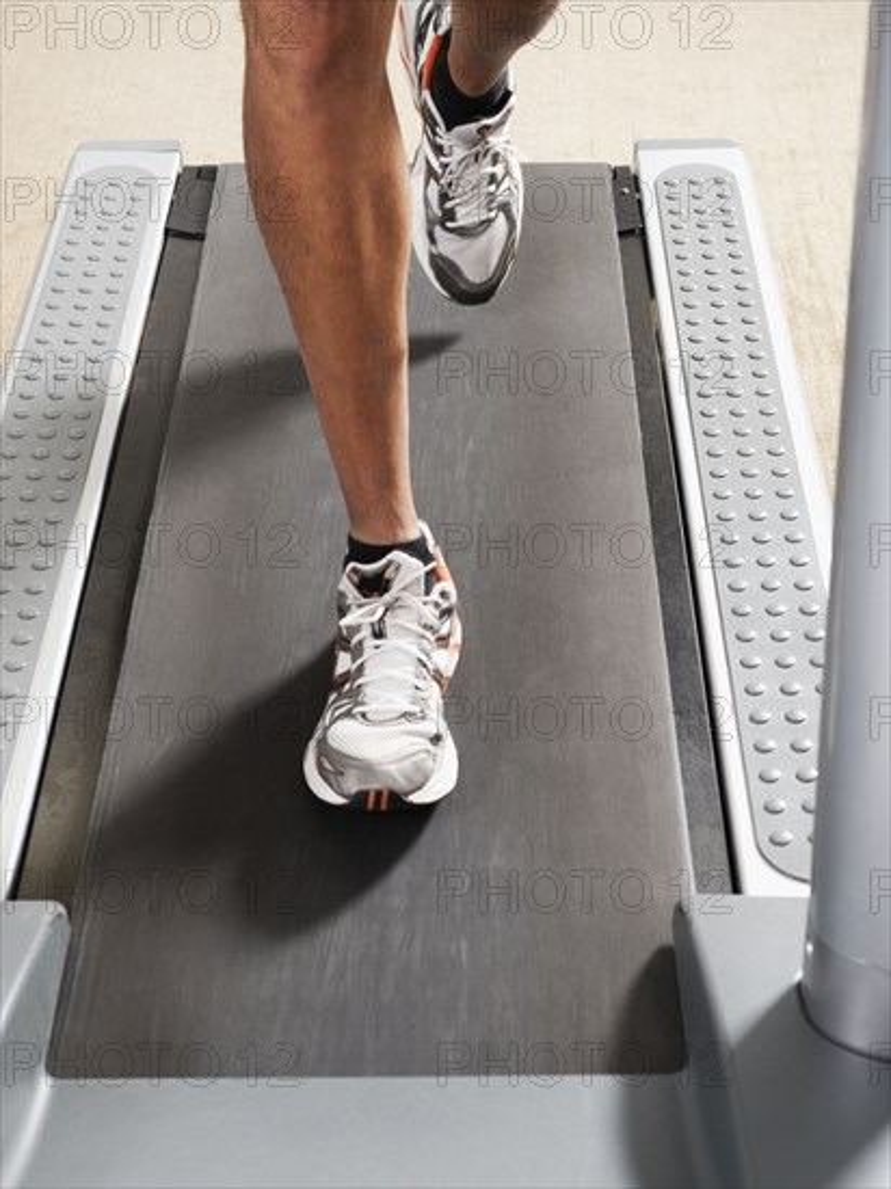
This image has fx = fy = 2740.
the textured gray side rail near [742, 498] camera depth	2.38m
straight-line distance the black sock near [457, 98] to the shoelace near [388, 645]	0.71m
the textured gray side rail near [742, 498] - width	0.12m
distance from camera to the shoe sole near [388, 796]	2.07m
the black running belt near [528, 705] range from camera	2.18m
the black sock near [457, 98] aperture needed	0.07m
the black running belt near [528, 705]_width	0.43m
